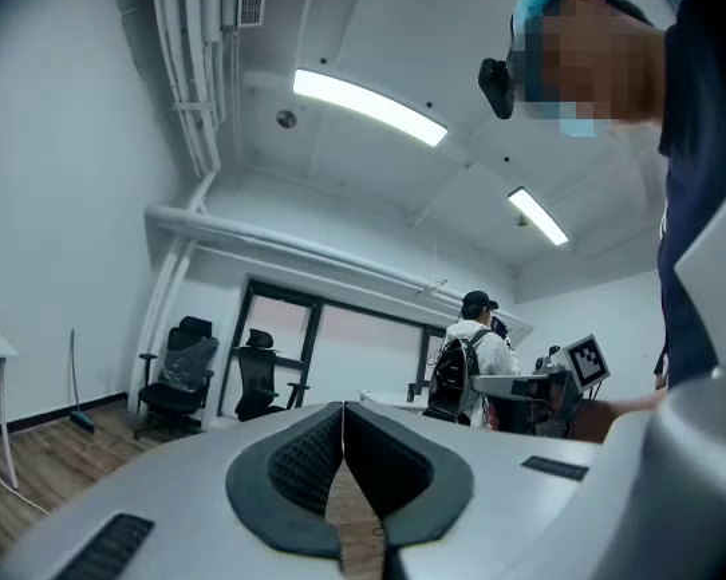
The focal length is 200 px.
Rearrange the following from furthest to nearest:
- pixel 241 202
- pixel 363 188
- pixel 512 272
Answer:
1. pixel 512 272
2. pixel 363 188
3. pixel 241 202

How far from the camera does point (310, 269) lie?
235.3cm

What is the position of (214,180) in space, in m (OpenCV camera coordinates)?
(-1.827, -1.436, 2.010)

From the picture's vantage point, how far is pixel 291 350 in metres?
2.34

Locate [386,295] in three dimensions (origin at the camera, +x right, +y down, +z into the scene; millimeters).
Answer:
(306, 68, 2637)

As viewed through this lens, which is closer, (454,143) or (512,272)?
(454,143)

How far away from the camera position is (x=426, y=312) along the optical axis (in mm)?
2869

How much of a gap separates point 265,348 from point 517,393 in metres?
2.17

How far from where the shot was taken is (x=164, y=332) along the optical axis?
4.735 ft

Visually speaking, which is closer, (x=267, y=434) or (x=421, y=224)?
(x=267, y=434)

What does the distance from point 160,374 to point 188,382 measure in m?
0.30

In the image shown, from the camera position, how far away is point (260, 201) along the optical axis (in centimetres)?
218.6

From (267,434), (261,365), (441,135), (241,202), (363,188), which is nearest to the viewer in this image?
(267,434)

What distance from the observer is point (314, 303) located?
2552 mm

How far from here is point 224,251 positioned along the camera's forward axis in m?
2.03

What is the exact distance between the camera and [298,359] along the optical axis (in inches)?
92.13

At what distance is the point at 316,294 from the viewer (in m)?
2.55

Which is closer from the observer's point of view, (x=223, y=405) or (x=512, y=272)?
(x=223, y=405)

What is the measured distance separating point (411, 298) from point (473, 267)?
56.92 inches

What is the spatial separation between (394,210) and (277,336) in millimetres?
2396

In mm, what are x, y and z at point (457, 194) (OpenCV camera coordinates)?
(1284, -1283, 2528)

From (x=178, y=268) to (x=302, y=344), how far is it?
167.3cm

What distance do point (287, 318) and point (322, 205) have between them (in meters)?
1.52
